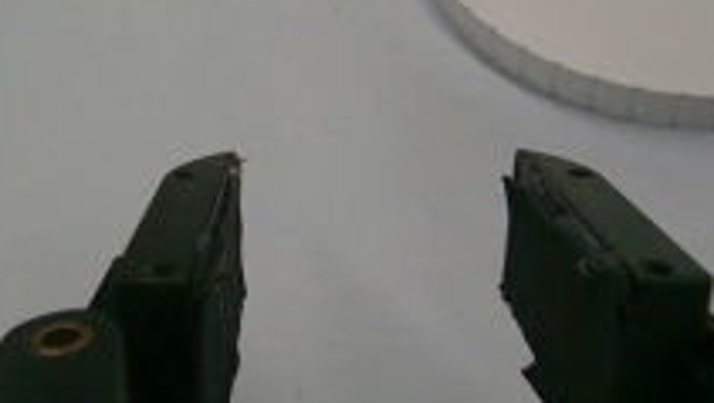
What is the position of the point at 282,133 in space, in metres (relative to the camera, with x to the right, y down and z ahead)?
(-0.022, -0.020, 0.216)

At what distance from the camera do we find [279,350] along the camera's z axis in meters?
0.192

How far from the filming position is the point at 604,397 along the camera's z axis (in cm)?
7.9

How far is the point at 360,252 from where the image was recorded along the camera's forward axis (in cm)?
19.7

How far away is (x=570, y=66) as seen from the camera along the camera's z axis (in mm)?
192

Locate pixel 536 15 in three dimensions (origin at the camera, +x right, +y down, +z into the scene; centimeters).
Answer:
(4.8, -5.0, 20.0)

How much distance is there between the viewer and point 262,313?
0.645ft

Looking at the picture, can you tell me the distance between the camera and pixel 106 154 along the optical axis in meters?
0.227

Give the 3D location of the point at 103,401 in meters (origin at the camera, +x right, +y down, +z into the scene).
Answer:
(-0.021, 0.017, 0.061)

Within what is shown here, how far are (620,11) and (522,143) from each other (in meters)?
0.043

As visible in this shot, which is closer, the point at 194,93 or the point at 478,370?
the point at 478,370

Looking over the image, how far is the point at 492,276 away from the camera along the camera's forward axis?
188 millimetres

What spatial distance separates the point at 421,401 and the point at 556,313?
0.097 m

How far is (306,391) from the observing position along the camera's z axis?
7.35 inches

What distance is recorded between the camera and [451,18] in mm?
215

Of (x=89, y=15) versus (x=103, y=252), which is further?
(x=89, y=15)

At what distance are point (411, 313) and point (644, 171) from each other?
0.227ft

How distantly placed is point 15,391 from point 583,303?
5.8 cm

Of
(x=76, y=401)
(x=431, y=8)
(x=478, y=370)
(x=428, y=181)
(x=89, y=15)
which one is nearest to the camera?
(x=76, y=401)

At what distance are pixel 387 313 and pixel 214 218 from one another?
0.109 meters

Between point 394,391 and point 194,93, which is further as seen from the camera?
point 194,93

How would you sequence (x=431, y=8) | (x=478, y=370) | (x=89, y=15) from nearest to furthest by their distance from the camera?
(x=478, y=370)
(x=431, y=8)
(x=89, y=15)

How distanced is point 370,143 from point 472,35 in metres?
0.042
